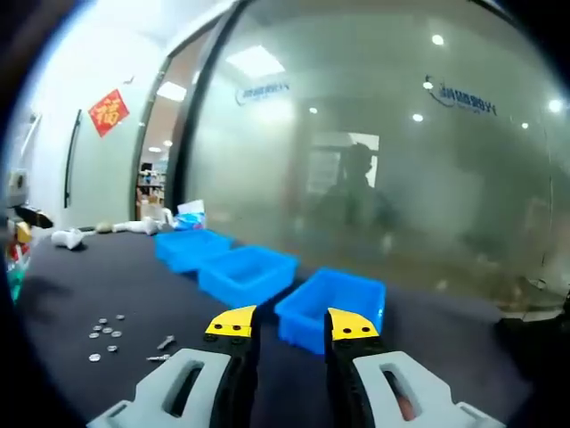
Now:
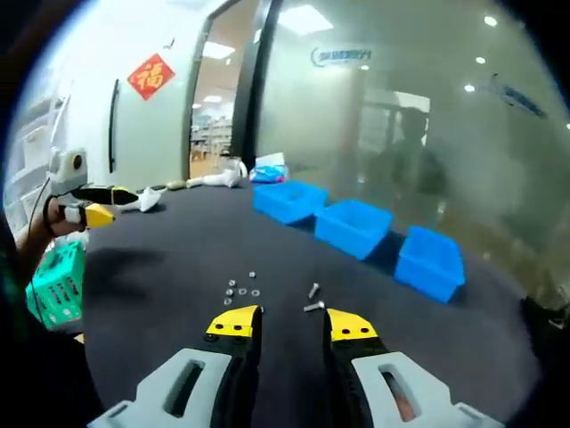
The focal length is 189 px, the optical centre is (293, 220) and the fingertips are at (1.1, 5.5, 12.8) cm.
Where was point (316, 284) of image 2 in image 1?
[171, 337]
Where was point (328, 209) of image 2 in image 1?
[218, 259]
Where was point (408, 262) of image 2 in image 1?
[292, 320]
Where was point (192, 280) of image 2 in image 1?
[77, 313]
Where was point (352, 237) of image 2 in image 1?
[229, 290]
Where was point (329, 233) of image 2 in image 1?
[211, 285]
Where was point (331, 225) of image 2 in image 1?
[212, 277]
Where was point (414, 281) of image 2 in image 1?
[302, 340]
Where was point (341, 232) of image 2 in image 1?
[218, 282]
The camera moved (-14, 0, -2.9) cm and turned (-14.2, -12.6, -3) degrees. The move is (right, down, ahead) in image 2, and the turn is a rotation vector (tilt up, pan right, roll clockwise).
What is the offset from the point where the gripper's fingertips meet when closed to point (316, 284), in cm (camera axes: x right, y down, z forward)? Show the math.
Same point in image 1: (171, 337)
Lens distortion: too large to triangulate
Depth by eye ≈ 23.9 cm
Right of the camera ≈ 3.1 cm
Down from the camera ≈ 8.5 cm
From the fingertips = (right, down, depth) - fingertips = (3.1, 8.5, 23.9) - (1.1, 5.5, 12.8) = (2.0, 3.0, 11.1) cm
Between the fingers? no
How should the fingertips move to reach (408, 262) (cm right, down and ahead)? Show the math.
Same point in image 1: (292, 320)
Lens distortion: too large to triangulate
Depth by eye ≈ 24.3 cm
Right of the camera ≈ 17.3 cm
Down from the camera ≈ 6.4 cm
From the fingertips = (right, down, depth) - fingertips = (17.3, 6.4, 24.3) - (1.1, 5.5, 12.8) = (16.2, 0.9, 11.5) cm
Between the fingers? no
